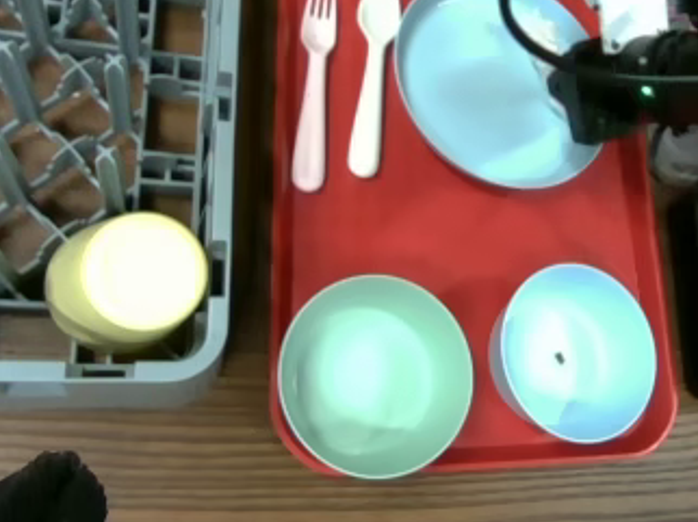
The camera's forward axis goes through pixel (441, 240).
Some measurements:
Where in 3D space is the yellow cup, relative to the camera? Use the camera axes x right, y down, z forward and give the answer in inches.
[-5.7, 0.7, 12.9]
